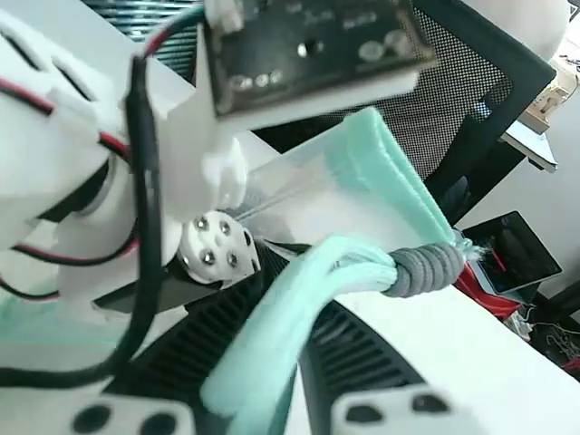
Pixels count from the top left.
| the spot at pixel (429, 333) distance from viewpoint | 433mm |
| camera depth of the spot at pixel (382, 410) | 75mm |
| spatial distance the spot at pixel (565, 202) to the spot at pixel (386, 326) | 1933mm |
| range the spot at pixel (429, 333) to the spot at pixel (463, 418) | 386mm |
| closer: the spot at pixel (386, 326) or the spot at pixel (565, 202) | The spot at pixel (386, 326) |
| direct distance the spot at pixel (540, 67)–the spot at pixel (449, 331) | 391mm |
